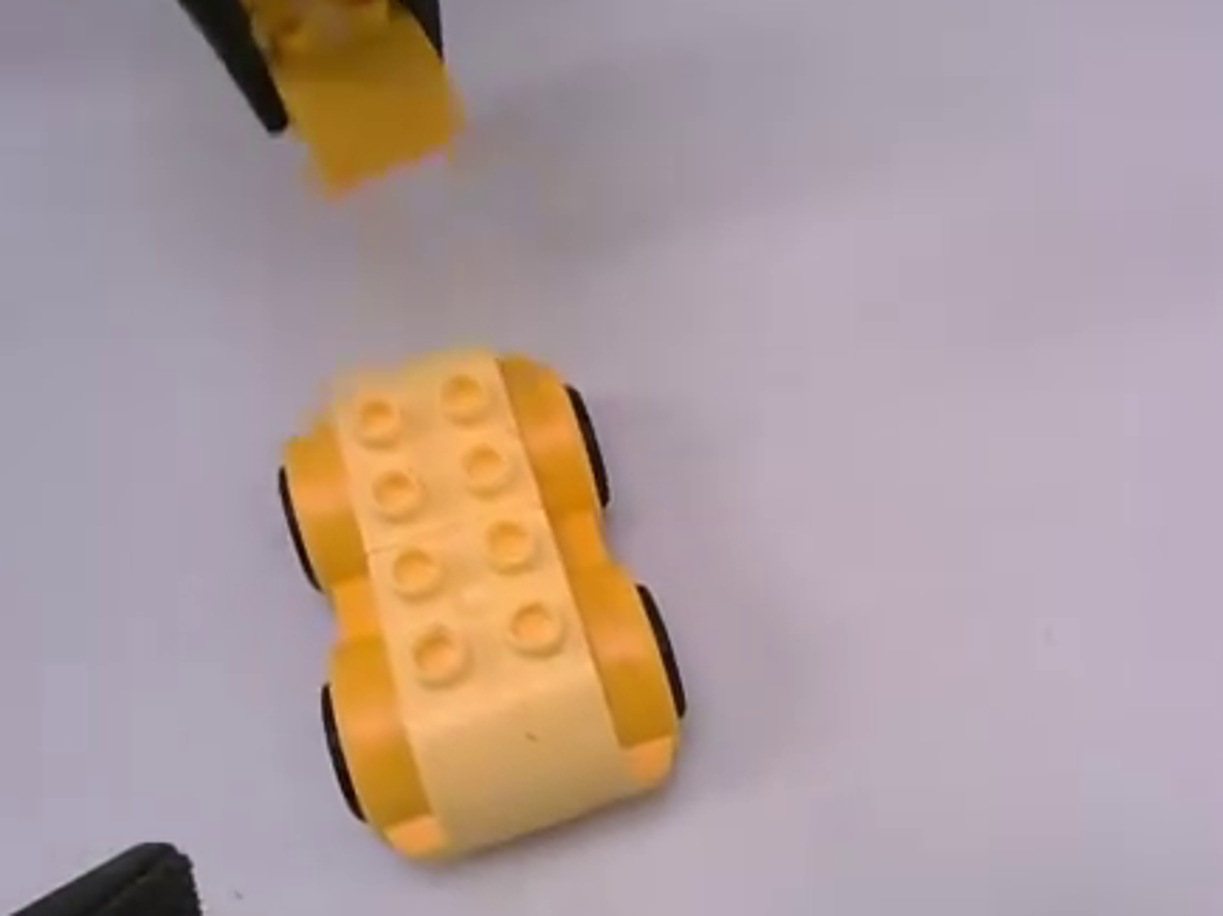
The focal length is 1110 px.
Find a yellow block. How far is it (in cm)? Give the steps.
Position in the image: (359, 71)
Edges: (281, 90), (420, 30)
Size in the image = sqrt((420 - 281)^2 + (90 - 30)^2) = 151 px
True size ≈ 3.0 cm
Distance = focal length * true size / size in the image = 1110 * 3.0 / 151 = 22.1 cm
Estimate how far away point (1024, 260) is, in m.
0.278
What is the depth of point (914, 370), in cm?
26.0
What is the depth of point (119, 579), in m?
0.228
